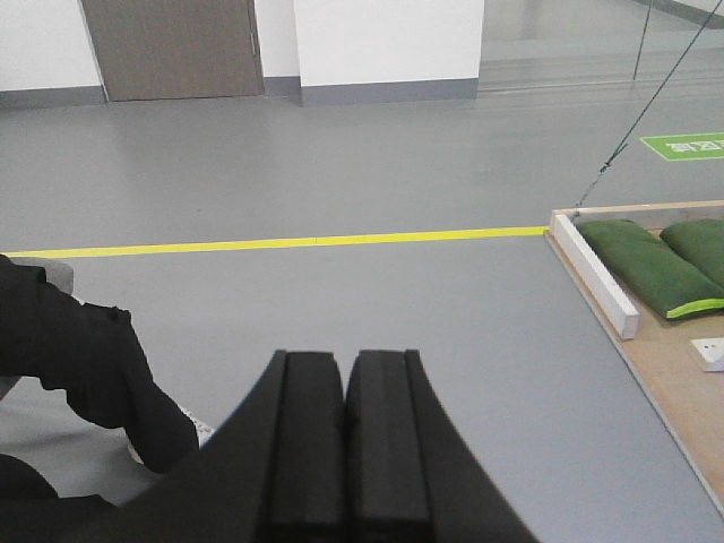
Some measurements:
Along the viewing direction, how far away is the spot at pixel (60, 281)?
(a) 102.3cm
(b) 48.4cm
a
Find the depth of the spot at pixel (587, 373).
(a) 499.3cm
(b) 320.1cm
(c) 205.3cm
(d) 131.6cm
d
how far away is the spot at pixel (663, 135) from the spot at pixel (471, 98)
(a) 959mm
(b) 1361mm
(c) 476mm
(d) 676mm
a
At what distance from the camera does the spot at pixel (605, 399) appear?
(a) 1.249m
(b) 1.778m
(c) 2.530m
a
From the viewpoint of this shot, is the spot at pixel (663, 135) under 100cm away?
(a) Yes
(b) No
b
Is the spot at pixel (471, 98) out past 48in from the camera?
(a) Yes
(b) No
a
